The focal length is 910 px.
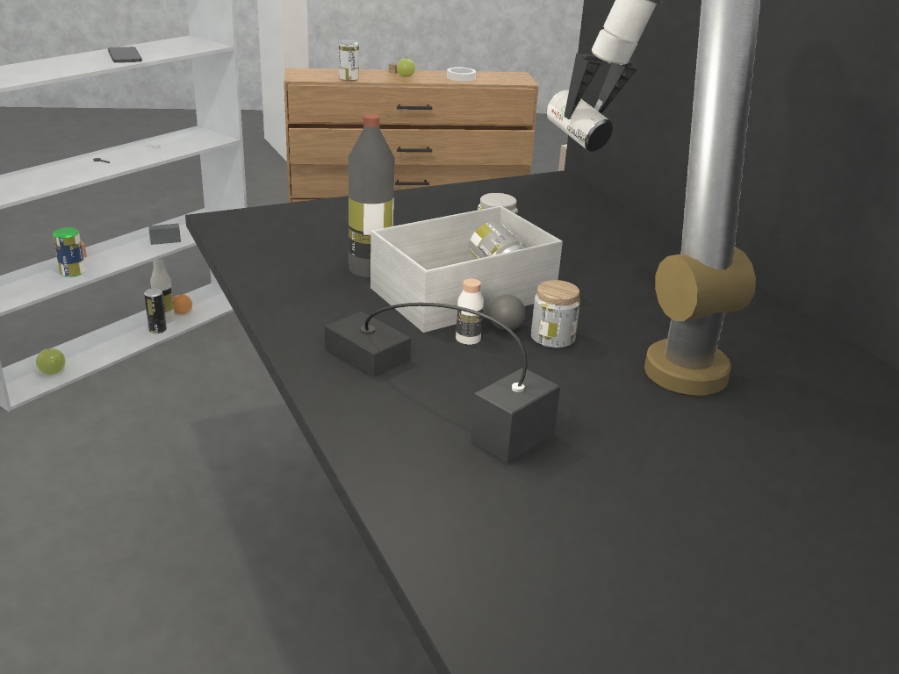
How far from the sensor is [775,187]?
1.774 metres

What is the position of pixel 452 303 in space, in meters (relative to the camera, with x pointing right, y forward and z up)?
(0.005, 1.626, 0.060)

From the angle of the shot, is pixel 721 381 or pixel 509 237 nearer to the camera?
pixel 721 381

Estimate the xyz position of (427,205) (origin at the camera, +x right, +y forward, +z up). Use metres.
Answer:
(-0.051, 2.159, 0.312)

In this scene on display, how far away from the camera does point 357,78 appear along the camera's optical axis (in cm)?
299.5

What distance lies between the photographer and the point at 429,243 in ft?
5.869

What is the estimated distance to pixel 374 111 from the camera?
3020 millimetres

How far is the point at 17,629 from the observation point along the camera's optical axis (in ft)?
5.836

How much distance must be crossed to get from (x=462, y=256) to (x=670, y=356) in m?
0.524

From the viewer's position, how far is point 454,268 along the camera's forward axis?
1592mm

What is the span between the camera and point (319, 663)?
68.62 inches

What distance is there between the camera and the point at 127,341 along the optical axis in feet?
8.985

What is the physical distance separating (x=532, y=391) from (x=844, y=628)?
494 millimetres

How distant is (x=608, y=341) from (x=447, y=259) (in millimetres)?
392

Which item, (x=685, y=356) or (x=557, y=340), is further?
(x=557, y=340)

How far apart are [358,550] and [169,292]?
47.36 inches

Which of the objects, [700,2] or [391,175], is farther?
[700,2]
